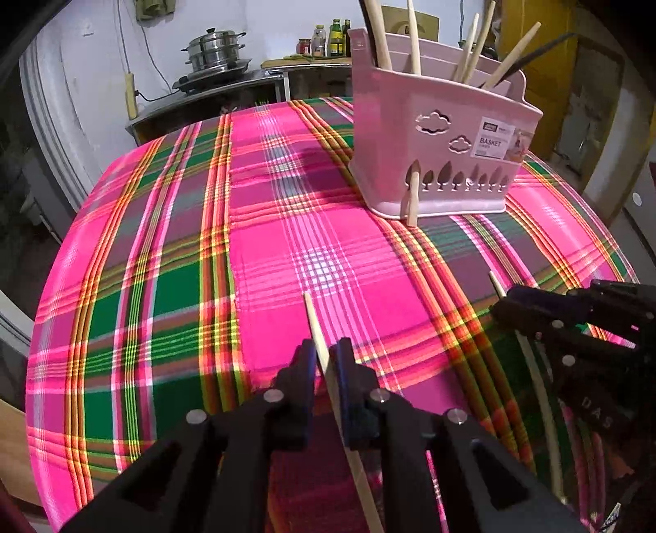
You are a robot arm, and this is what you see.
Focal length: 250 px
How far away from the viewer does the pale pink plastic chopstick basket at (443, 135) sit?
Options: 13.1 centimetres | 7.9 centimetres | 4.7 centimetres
13.1 centimetres

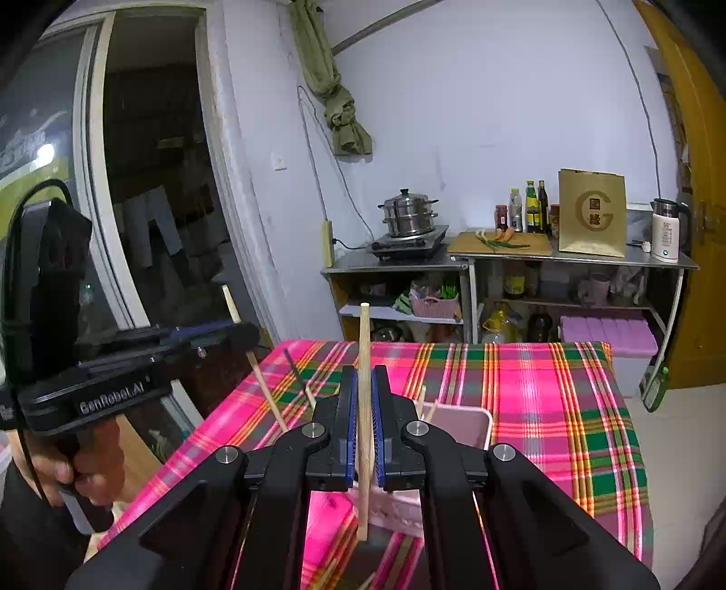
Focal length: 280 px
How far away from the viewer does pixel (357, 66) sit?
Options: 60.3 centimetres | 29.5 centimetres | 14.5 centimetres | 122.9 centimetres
122.9 centimetres

